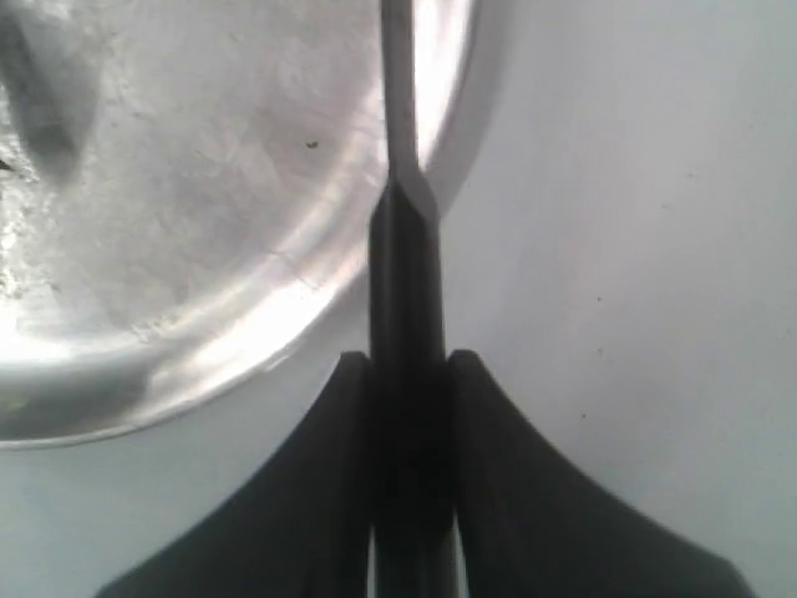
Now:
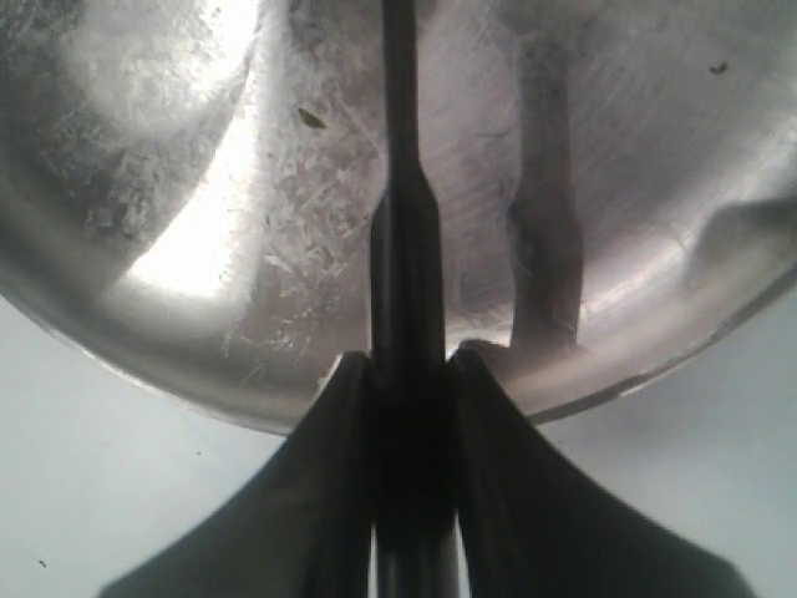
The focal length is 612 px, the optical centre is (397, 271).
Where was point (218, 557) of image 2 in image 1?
on the gripper
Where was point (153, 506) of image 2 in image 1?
out of view
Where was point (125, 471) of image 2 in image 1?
out of view
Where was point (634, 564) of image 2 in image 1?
on the gripper
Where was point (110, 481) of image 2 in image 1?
out of view
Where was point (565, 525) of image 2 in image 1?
on the gripper
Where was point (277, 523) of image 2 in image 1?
on the gripper
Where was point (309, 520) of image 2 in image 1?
on the gripper
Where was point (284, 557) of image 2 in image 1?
on the gripper
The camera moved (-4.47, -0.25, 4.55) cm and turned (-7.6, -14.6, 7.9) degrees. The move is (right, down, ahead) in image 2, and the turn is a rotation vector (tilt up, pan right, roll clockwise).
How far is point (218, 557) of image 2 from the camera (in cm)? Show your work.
In image 1: it moves with the camera, so can't triangulate
Depth by eye ≈ 6.0 cm
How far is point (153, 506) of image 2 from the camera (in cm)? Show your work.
In image 1: out of view, so can't triangulate
Depth by eye ≈ 19.7 cm
